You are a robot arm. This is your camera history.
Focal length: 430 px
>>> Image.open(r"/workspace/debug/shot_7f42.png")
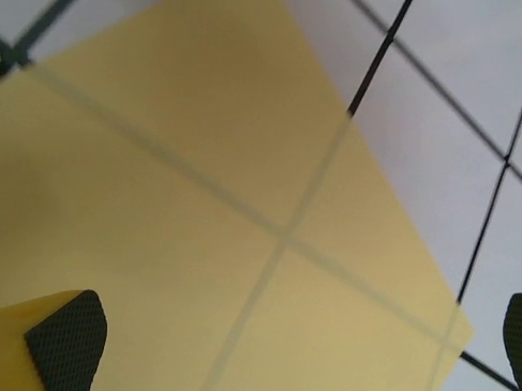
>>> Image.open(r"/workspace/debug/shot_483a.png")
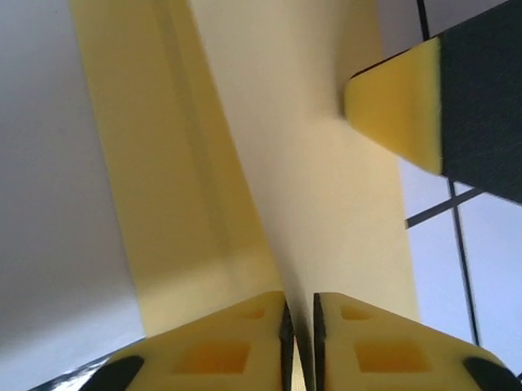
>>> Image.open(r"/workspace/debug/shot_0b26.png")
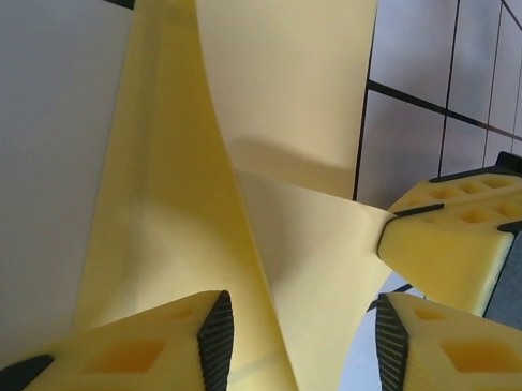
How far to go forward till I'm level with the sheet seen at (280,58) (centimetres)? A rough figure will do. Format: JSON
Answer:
{"answer_cm": 6}
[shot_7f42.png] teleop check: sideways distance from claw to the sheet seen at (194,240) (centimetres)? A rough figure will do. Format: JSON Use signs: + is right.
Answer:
{"right_cm": -3}
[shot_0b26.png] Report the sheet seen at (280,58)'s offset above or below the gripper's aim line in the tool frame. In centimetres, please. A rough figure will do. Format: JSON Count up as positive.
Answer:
{"up_cm": 4}
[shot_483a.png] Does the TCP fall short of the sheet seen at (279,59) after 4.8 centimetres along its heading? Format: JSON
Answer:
{"answer": true}
